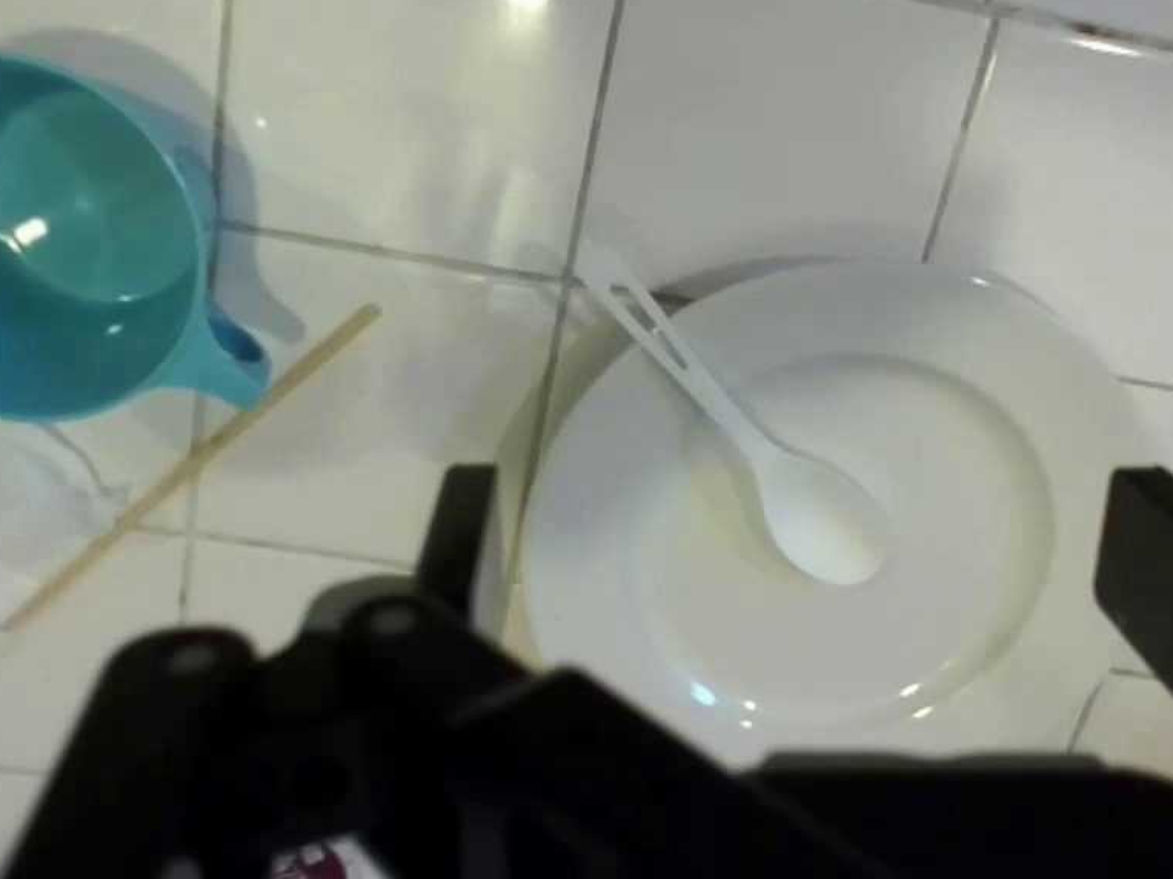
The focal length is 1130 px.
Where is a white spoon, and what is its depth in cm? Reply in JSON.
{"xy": [820, 510], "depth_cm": 38.5}
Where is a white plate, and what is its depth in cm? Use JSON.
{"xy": [909, 369], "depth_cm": 36.4}
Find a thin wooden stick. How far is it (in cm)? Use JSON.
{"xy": [363, 318], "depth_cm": 36.4}
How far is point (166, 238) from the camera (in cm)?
35.2
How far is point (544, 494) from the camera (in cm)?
37.2
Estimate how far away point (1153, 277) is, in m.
0.364
